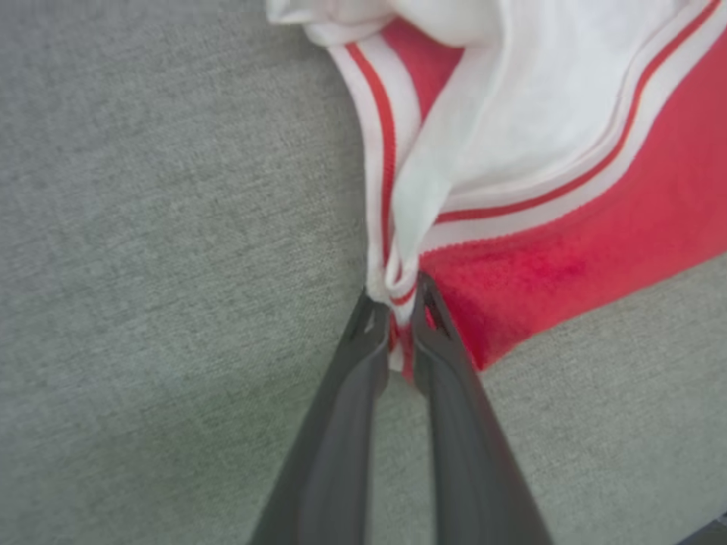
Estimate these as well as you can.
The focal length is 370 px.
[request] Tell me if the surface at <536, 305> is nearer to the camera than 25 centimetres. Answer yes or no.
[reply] yes
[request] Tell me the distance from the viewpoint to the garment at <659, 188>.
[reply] 11.0 centimetres
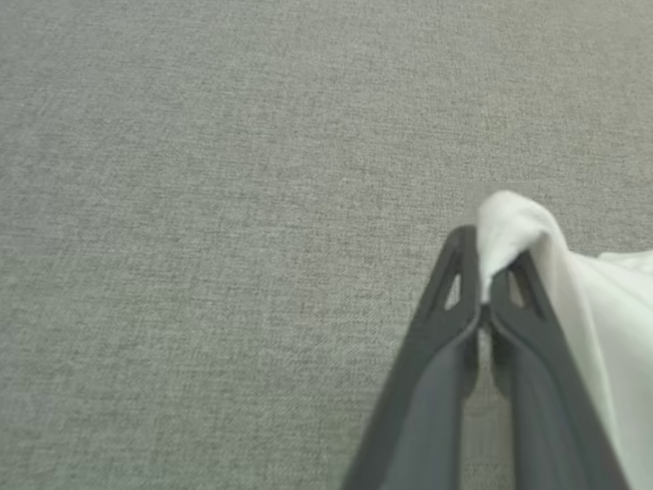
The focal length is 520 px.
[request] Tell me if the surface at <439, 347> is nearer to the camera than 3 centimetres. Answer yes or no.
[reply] no
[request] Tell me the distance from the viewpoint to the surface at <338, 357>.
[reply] 16.1 centimetres
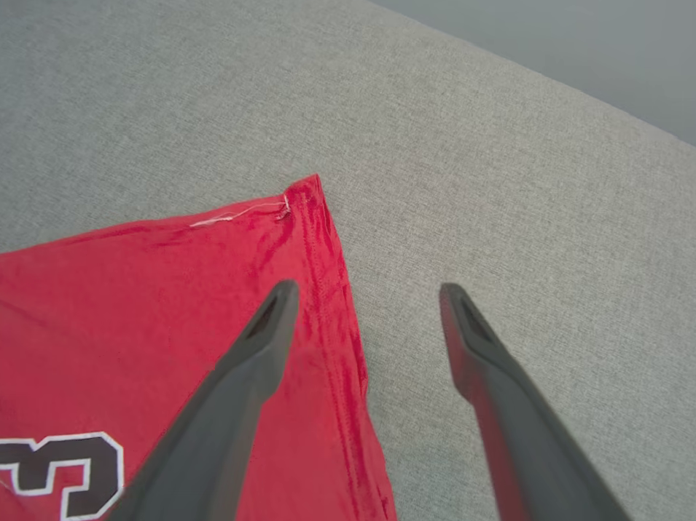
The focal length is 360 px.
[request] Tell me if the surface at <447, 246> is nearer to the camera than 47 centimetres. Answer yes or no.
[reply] yes
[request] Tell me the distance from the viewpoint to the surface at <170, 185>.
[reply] 24.0 centimetres
